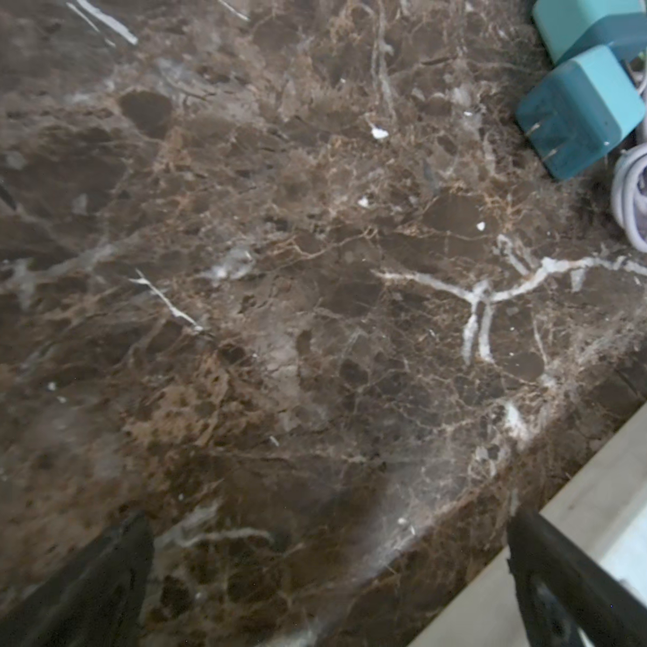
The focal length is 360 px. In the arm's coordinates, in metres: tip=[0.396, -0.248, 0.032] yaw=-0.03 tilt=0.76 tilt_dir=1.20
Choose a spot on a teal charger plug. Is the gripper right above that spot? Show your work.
Teal charger plug: pixel (579, 111)
Spot straight below the gripper: (307, 515)
Gap right in the image ≈ 0.112 m
Gap up in the image ≈ 0.145 m
Image right, in the arm's axes = (cos(yaw), sin(yaw)) = (cos(-0.03), sin(-0.03)) = (1.000, -0.030)
Image up, in the arm's axes = (-sin(yaw), cos(yaw)) = (0.030, 1.000)
Move = gap right × image right + gap up × image up = 0.112 × (1.000, -0.030) + 0.145 × (0.030, 1.000) = (0.116, 0.142) m
Goal = tip + move = (0.396, -0.248) + (0.116, 0.142) = (0.512, -0.106) m
Distance to move = √(0.116² + 0.142²) = 0.183 m
Lined up (within 0.02 m)? 0.183 ≥ 0.02, so no
